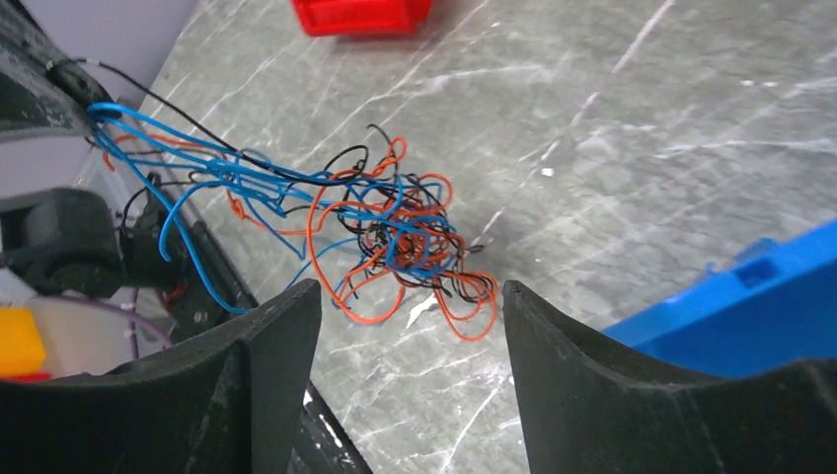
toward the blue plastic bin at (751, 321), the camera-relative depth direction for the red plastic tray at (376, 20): closer
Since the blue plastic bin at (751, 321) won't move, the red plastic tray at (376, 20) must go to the right in the image to meet it.
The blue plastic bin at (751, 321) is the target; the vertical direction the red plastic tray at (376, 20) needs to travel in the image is down.
